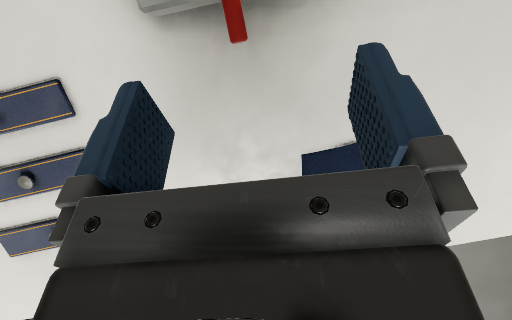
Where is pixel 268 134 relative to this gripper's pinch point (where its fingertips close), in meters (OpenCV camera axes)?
(0.017, 0.001, 0.184)

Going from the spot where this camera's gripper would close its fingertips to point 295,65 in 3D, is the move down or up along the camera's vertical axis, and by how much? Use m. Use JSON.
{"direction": "up", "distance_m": 0.072}

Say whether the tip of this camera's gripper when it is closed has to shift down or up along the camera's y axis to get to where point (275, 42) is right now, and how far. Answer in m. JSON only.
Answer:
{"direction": "up", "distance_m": 0.094}

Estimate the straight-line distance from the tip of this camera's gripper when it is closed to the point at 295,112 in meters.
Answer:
0.184

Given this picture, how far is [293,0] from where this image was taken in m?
0.265

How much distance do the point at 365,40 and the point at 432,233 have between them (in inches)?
10.91

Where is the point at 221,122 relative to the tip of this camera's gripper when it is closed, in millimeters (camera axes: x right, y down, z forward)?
(-38, -13, 178)

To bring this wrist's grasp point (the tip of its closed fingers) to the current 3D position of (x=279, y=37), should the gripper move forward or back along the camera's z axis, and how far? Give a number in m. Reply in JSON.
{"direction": "forward", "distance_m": 0.148}

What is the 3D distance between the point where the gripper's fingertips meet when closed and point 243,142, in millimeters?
188

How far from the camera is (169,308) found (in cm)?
5.5

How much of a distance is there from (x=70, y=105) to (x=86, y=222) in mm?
283

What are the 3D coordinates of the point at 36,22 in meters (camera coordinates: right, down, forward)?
(-0.224, -0.141, 0.267)

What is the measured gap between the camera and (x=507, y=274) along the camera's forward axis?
1.501 m

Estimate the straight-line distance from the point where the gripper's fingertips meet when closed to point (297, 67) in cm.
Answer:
18.0

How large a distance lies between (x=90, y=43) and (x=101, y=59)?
0.018 meters

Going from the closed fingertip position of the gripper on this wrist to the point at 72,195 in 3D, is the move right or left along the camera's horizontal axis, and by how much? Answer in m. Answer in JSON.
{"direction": "left", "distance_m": 0.057}

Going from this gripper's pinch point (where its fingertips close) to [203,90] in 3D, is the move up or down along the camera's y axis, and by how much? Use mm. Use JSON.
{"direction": "up", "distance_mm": 47}

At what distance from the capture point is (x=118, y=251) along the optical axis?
2.58 inches

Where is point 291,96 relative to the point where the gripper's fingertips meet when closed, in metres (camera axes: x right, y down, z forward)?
(0.043, -0.041, 0.170)

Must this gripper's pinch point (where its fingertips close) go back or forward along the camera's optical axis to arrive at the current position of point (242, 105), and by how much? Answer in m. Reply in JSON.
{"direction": "forward", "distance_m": 0.172}
